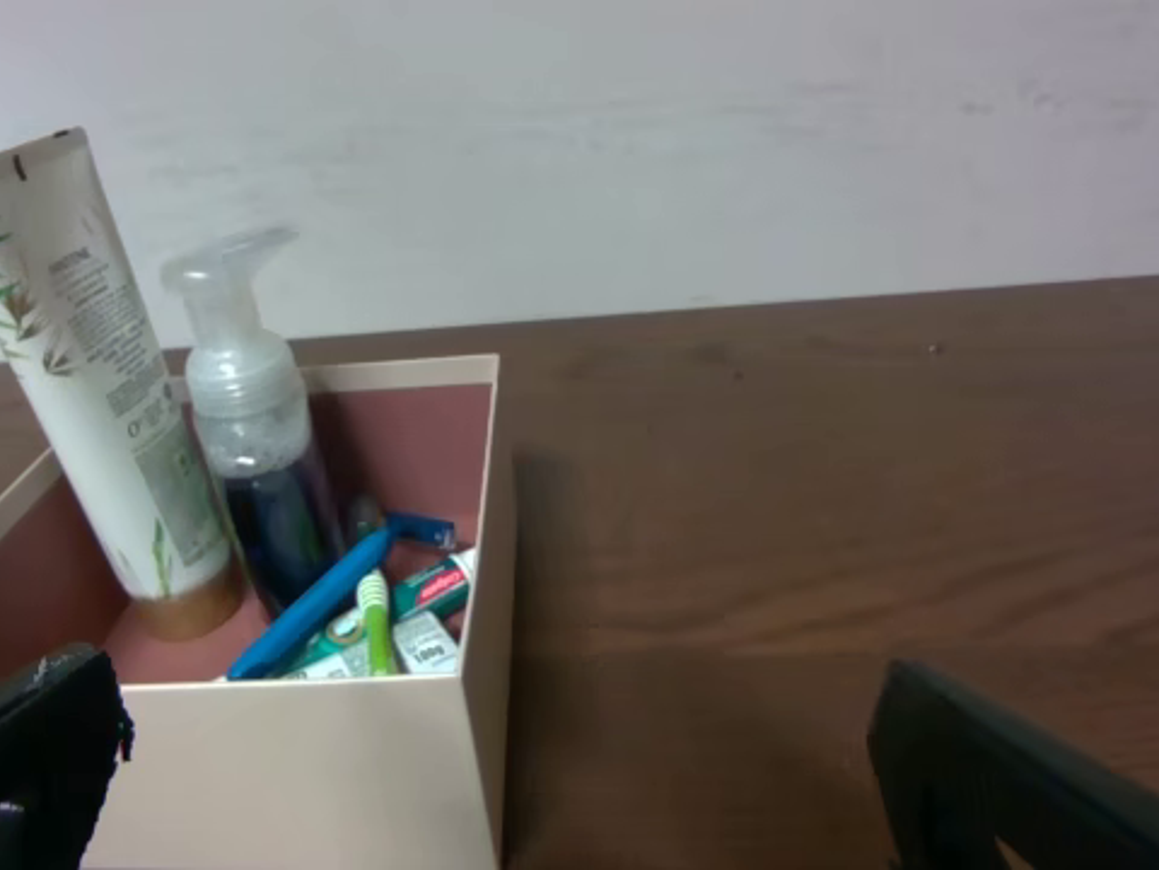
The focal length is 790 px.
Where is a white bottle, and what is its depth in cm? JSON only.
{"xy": [242, 373], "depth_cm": 29.0}
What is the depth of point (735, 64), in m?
0.507
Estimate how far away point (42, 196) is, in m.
0.270
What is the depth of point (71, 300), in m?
0.278
